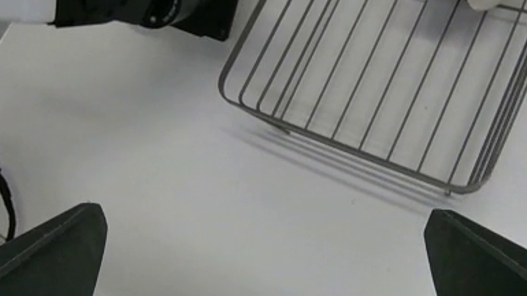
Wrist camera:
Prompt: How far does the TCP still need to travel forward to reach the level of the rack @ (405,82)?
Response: 32 centimetres

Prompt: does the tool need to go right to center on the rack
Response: yep

